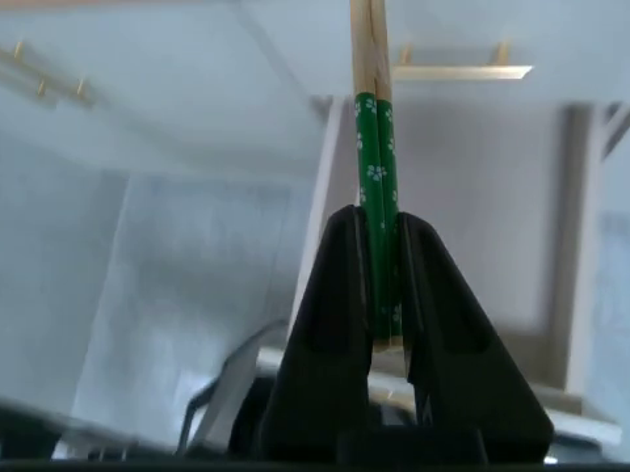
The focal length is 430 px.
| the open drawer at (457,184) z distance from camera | 27.1 inches |
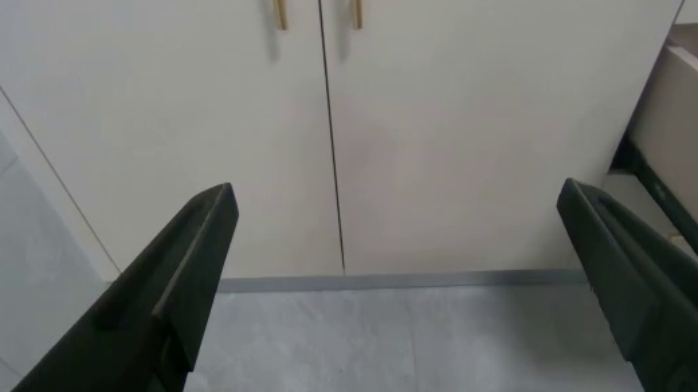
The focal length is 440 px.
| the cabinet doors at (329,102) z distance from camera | 22.5 inches |
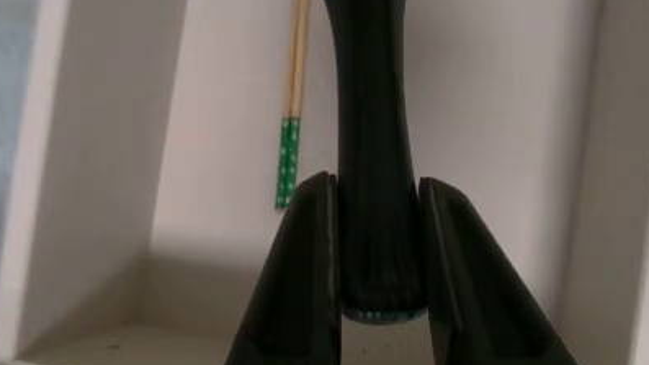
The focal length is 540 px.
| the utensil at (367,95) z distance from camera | 6.0 inches |
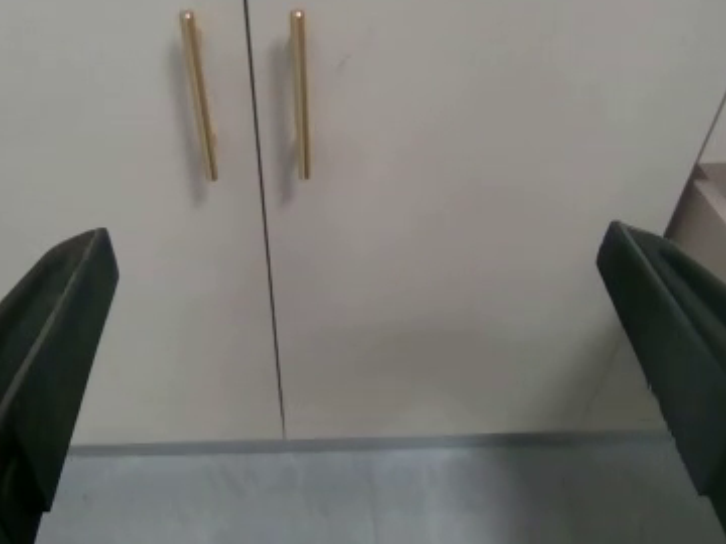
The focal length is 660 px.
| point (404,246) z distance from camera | 26.7 inches |
